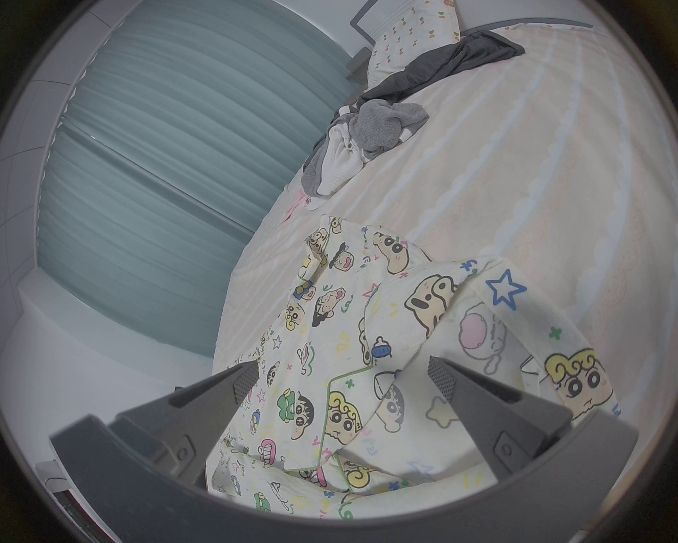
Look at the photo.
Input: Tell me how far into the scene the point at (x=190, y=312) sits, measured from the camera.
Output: approx. 59.2 inches
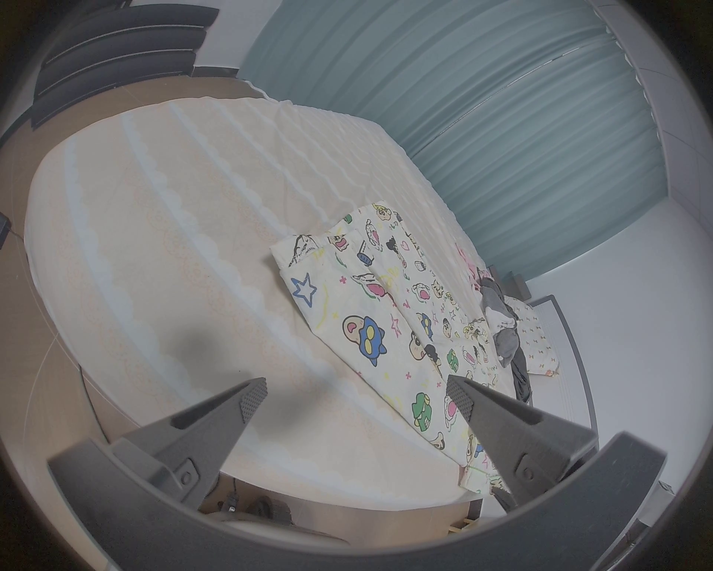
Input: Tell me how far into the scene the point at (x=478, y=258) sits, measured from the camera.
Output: approx. 46.1 inches
